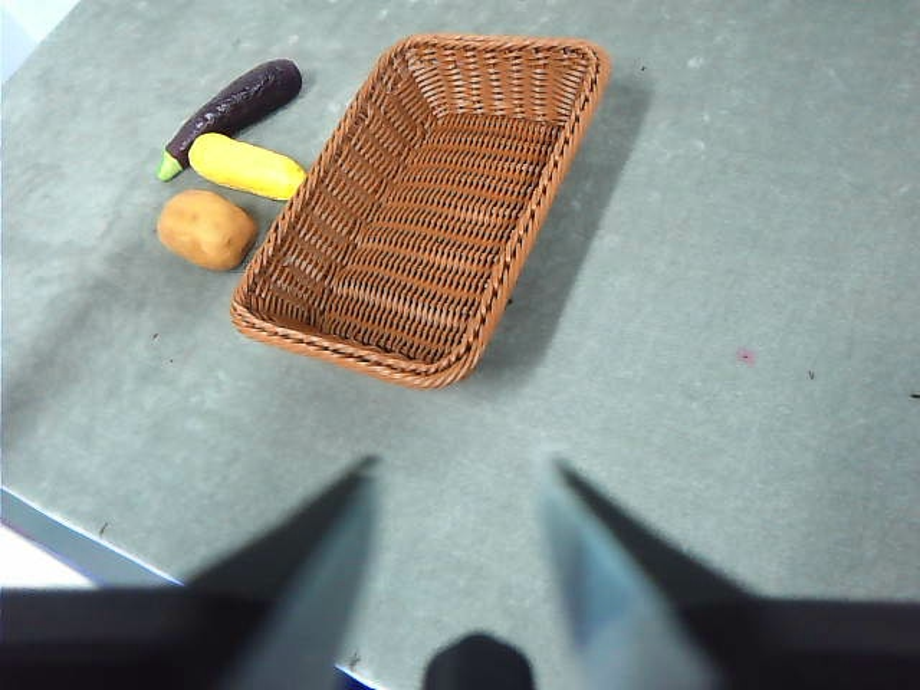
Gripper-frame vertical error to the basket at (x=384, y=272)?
Go 54 mm down.
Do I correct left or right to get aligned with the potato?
Left, as far as I can tell.
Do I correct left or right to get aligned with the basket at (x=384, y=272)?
Left, as far as I can tell.
